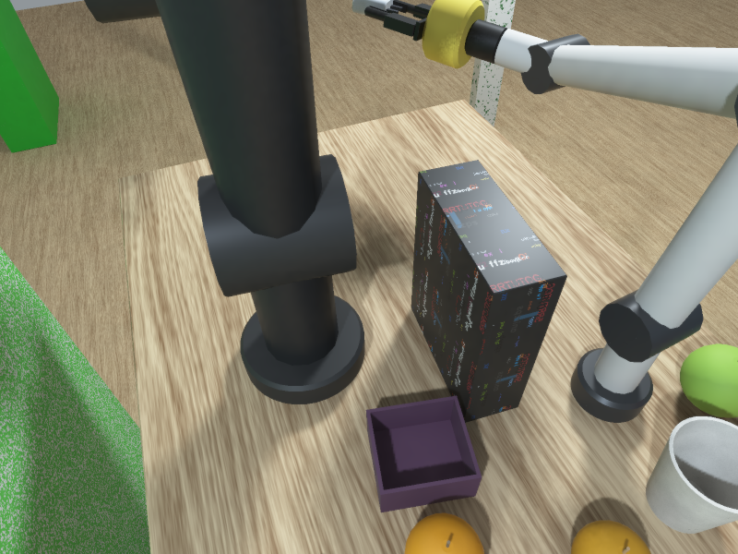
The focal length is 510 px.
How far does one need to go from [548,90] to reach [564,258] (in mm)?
218

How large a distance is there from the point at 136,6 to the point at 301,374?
38.9 cm

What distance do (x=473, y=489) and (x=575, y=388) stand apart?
0.16 m

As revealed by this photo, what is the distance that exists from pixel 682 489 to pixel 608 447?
103 millimetres

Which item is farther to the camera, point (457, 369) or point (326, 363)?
point (326, 363)

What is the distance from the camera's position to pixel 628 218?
197.8 cm

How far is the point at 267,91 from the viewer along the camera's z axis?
29.5 cm

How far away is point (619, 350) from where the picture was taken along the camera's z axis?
0.46 m

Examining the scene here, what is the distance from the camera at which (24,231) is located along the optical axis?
6.632ft

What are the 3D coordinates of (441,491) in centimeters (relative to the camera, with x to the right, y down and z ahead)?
(6.5, 19.2, 45.7)

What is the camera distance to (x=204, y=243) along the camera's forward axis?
72.8 centimetres

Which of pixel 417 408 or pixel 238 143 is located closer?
pixel 238 143

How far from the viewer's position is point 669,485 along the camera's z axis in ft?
1.39

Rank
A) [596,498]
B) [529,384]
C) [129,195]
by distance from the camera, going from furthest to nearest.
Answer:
1. [129,195]
2. [529,384]
3. [596,498]

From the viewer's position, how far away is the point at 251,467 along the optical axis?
19.87 inches

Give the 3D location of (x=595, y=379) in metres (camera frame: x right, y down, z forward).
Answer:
(0.231, 0.104, 0.522)

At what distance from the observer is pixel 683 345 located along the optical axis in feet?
1.93
